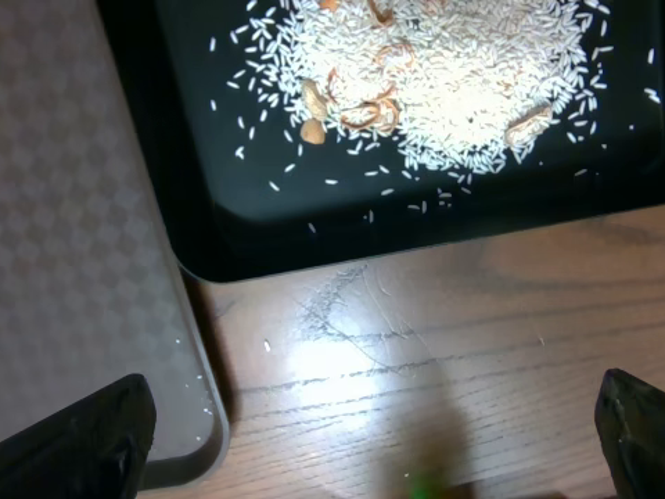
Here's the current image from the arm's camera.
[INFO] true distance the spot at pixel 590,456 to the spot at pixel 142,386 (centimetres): 29.4
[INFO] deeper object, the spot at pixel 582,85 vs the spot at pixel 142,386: spot at pixel 582,85
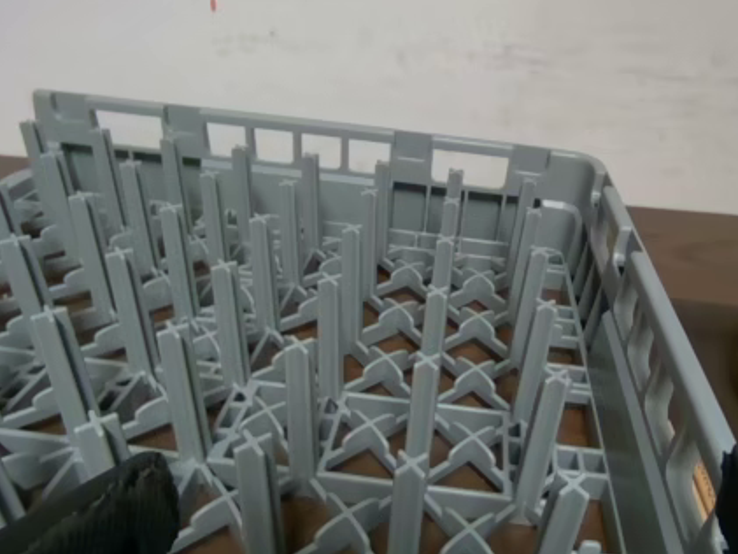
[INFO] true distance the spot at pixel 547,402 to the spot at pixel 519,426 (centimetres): 8.3
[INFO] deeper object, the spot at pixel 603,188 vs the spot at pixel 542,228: spot at pixel 542,228
